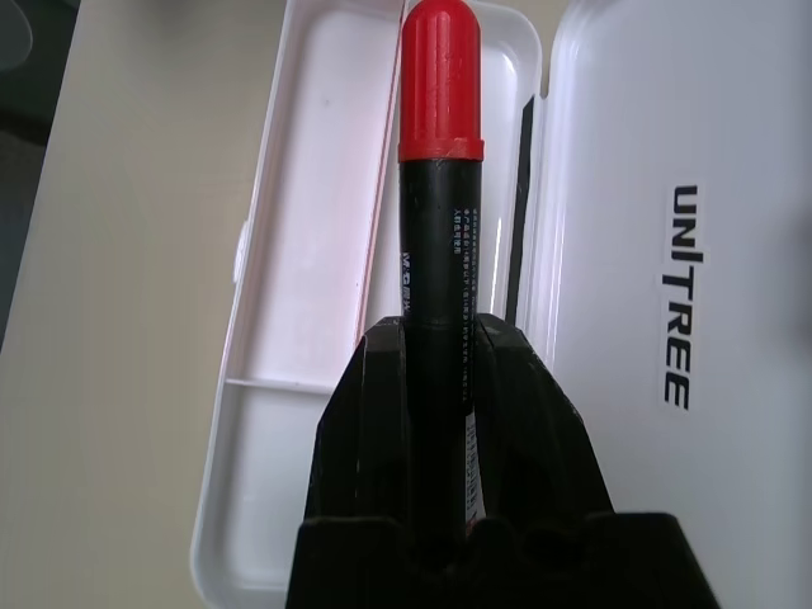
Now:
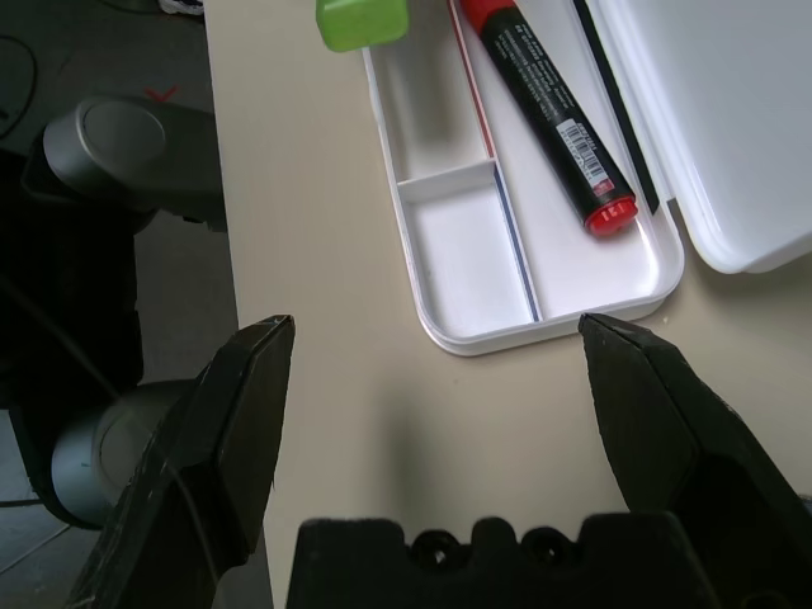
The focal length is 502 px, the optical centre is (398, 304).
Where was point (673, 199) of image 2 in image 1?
hidden
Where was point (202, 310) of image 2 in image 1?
hidden
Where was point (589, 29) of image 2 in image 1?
[513, 262]
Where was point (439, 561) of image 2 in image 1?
on the gripper
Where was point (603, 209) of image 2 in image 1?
hidden
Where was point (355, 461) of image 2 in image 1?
out of view
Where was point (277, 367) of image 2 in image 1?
on the gripper
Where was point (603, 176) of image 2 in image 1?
hidden
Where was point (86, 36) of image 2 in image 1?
out of view
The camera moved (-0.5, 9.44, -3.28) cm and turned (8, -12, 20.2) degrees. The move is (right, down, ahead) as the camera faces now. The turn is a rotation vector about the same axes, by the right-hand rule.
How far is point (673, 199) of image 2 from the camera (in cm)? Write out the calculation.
In image 1: hidden, so can't triangulate
Depth: about 16.5 cm
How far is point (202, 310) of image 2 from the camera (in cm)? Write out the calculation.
In image 1: hidden, so can't triangulate
Depth: about 107.2 cm
